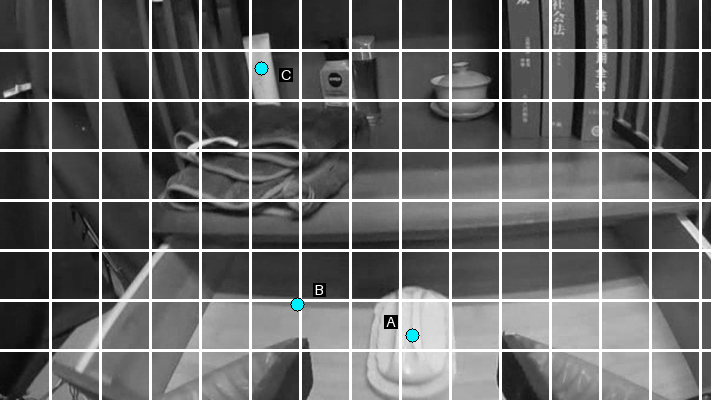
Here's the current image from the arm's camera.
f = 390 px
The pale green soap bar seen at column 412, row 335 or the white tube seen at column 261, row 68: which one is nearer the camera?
The pale green soap bar
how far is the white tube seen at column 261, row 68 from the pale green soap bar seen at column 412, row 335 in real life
44 cm
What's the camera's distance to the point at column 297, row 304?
40 cm
